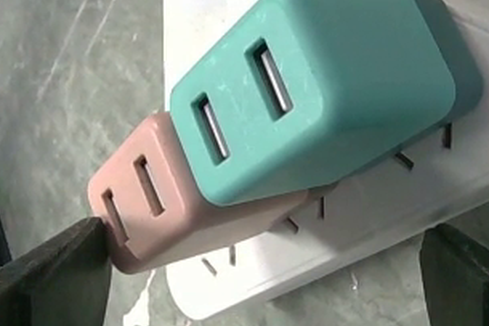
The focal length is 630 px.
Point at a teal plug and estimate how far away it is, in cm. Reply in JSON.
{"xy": [329, 76], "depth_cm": 9.2}
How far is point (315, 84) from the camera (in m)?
0.09
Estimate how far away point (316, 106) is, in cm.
9.2
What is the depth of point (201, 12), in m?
0.18
